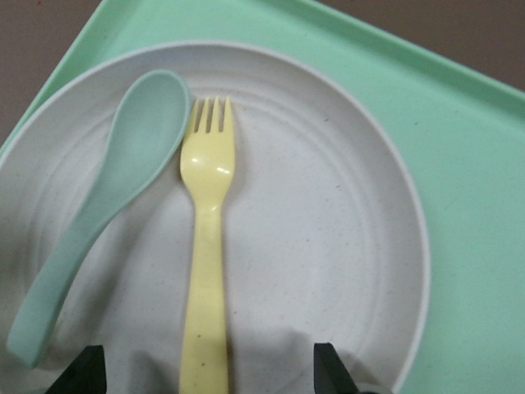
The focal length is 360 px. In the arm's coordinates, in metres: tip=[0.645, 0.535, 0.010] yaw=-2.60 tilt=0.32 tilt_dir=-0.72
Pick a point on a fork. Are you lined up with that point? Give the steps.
Fork: pixel (207, 156)
Going straight down, the gripper lands at: (210, 351)
Error right in the image: about 0.001 m
Error up in the image: about 0.091 m
Image right, in the arm's axes = (cos(yaw), sin(yaw)) = (cos(-2.60), sin(-2.60)) = (-0.857, -0.516)
Image up, in the arm's axes = (-sin(yaw), cos(yaw)) = (0.516, -0.857)
Move = error right * image right + error up * image up = 0.001 * (-0.857, -0.516) + 0.091 * (0.516, -0.857) = (0.046, -0.079) m
Goal = tip + move = (0.645, 0.535) + (0.046, -0.079) = (0.691, 0.456) m
Distance to move = sqrt(0.046^2 + (-0.079)^2) = 0.091 m
Lined up (within 0.02 m)? 0.091 >= 0.02, so no
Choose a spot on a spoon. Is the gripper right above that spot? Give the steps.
Spoon: pixel (150, 119)
Going straight down, the gripper lands at: (210, 351)
Error right in the image: about -0.026 m
Error up in the image: about 0.109 m
Image right, in the arm's axes = (cos(yaw), sin(yaw)) = (cos(-2.60), sin(-2.60)) = (-0.857, -0.516)
Image up, in the arm's axes = (-sin(yaw), cos(yaw)) = (0.516, -0.857)
Move = error right * image right + error up * image up = -0.026 * (-0.857, -0.516) + 0.109 * (0.516, -0.857) = (0.079, -0.080) m
Goal = tip + move = (0.645, 0.535) + (0.079, -0.080) = (0.724, 0.455) m
Distance to move = sqrt(0.079^2 + (-0.080)^2) = 0.112 m
Lined up (within 0.02 m)? 0.112 >= 0.02, so no
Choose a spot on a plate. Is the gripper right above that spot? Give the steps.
Plate: pixel (326, 250)
Going straight down, the gripper lands at: (210, 351)
Error right in the image: about 0.056 m
Error up in the image: about 0.046 m
Image right, in the arm's axes = (cos(yaw), sin(yaw)) = (cos(-2.60), sin(-2.60)) = (-0.857, -0.516)
Image up, in the arm's axes = (-sin(yaw), cos(yaw)) = (0.516, -0.857)
Move = error right * image right + error up * image up = 0.056 * (-0.857, -0.516) + 0.046 * (0.516, -0.857) = (-0.024, -0.068) m
Goal = tip + move = (0.645, 0.535) + (-0.024, -0.068) = (0.621, 0.467) m
Distance to move = sqrt((-0.024)^2 + (-0.068)^2) = 0.072 m
Lined up (within 0.02 m)? 0.072 >= 0.02, so no
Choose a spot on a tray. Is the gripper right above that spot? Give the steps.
Tray: pixel (454, 123)
Going straight down, the gripper lands at: (210, 351)
Error right in the image: about 0.124 m
Error up in the image: about 0.109 m
Image right, in the arm's axes = (cos(yaw), sin(yaw)) = (cos(-2.60), sin(-2.60)) = (-0.857, -0.516)
Image up, in the arm's axes = (-sin(yaw), cos(yaw)) = (0.516, -0.857)
Move = error right * image right + error up * image up = 0.124 * (-0.857, -0.516) + 0.109 * (0.516, -0.857) = (-0.050, -0.157) m
Goal = tip + move = (0.645, 0.535) + (-0.050, -0.157) = (0.595, 0.378) m
Distance to move = sqrt((-0.050)^2 + (-0.157)^2) = 0.165 m
Lined up (within 0.02 m)? 0.165 >= 0.02, so no
